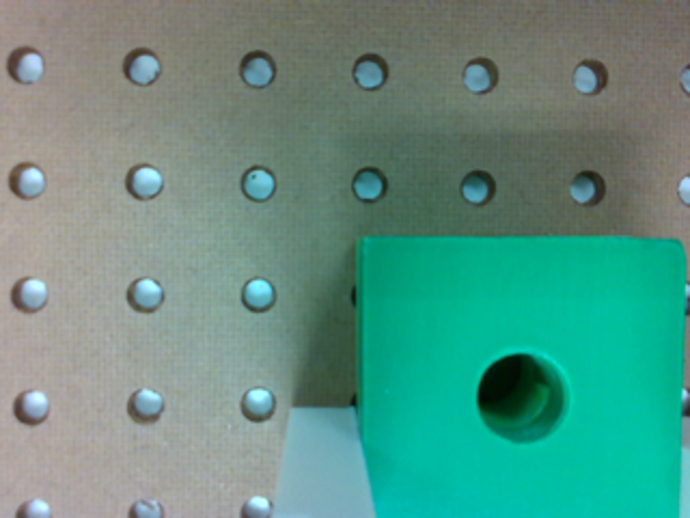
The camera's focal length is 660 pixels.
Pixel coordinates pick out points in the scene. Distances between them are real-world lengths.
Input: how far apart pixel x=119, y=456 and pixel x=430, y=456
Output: Roughly 7.3 cm in a straight line.
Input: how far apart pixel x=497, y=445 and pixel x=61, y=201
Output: Roughly 10.6 cm in a straight line.
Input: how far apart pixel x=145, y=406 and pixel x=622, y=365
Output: Roughly 10.2 cm in a straight line.
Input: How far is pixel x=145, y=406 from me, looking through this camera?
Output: I'd say 15.3 cm.
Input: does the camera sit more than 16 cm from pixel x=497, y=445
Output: No.
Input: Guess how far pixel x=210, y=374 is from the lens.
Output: The depth is 15.1 cm.
